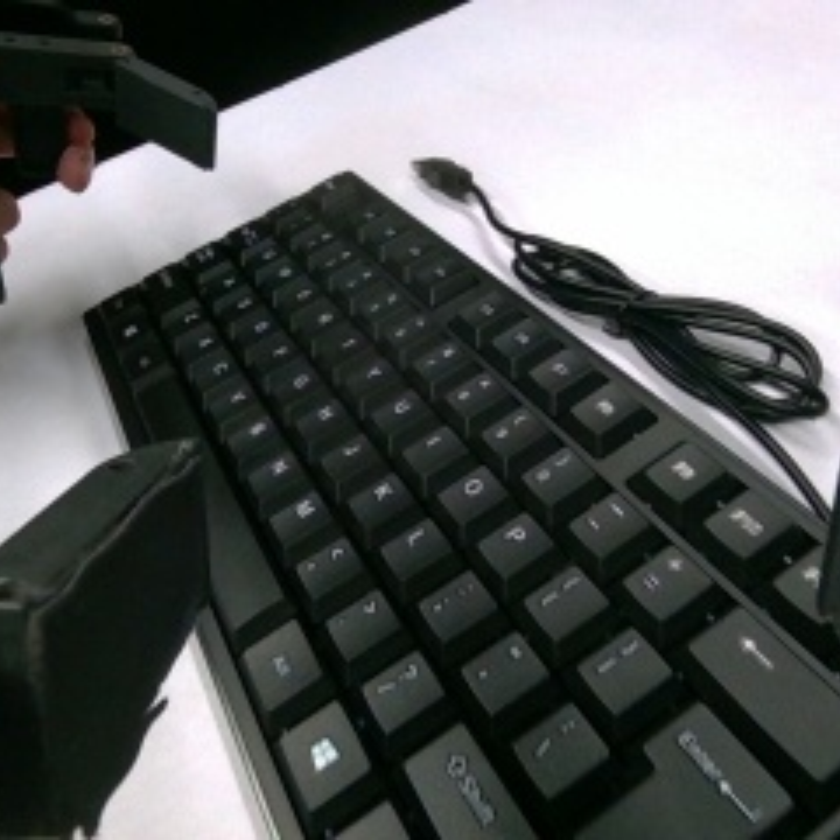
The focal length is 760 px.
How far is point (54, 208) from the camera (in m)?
0.43
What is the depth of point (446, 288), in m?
0.25
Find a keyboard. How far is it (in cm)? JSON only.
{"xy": [526, 656], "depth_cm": 15.4}
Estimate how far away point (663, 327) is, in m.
0.23
